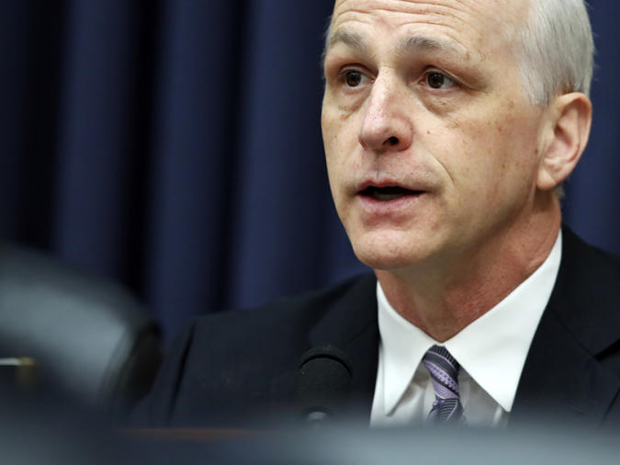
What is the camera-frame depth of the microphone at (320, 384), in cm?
251.4
